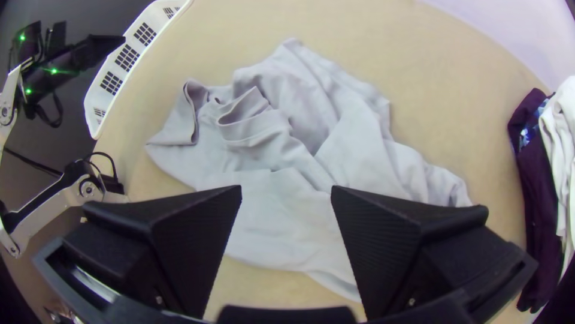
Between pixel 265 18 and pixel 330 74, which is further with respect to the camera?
pixel 265 18

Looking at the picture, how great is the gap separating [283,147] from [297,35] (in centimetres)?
22.5

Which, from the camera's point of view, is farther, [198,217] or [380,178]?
[380,178]

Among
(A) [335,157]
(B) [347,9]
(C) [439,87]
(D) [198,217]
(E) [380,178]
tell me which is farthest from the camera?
(B) [347,9]

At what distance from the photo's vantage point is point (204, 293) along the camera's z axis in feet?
0.20

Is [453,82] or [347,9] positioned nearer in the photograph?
[453,82]

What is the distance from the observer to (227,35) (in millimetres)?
376

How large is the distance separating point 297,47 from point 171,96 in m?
0.27

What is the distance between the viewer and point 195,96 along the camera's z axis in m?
0.31

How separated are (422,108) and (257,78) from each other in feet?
0.72

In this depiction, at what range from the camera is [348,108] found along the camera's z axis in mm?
208

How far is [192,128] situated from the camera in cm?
29.3

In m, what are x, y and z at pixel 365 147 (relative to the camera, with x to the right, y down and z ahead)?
(0.072, 0.009, 0.185)

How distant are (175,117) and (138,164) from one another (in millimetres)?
143

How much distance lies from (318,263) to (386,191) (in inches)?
4.75

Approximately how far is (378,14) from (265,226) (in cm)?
39.4

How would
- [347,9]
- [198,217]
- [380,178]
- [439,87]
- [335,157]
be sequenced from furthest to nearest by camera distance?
[347,9] → [439,87] → [335,157] → [380,178] → [198,217]

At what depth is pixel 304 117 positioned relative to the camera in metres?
0.23

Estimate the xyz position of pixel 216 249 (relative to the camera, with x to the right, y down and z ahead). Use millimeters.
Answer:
(-30, 47, 75)

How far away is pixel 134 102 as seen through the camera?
404 mm

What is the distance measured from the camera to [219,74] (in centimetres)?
34.2

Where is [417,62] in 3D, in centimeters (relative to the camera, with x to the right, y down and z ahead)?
(19.8, -11.6, 25.5)

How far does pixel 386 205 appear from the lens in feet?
0.20
